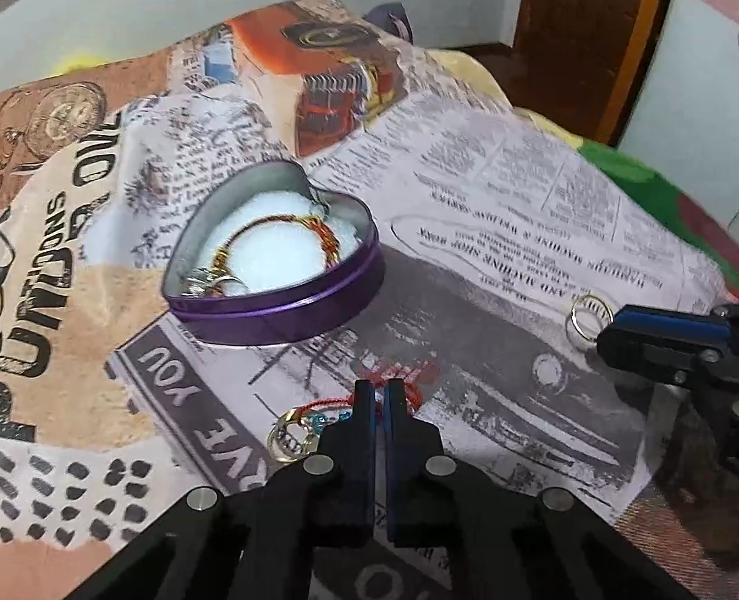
The surface at (613, 508) is it farther from camera than the newsprint-patterned cloth at (502, 196)? -> no
The surface at (528, 151) is it farther from camera than the surface at (238, 322)? -> yes
The purple heart-shaped tin at (275, 264) is it farther from camera than the surface at (472, 410)? -> yes
The surface at (403, 30) is it farther from camera than the surface at (182, 482)? -> yes
The surface at (334, 324) is how far from the camera (cm)? Digits only. -> 16.4
Q: distance between the newsprint-patterned cloth at (502, 196) and the purple heart-shaped tin at (275, 264) (cm)? Digits only. -> 13.3
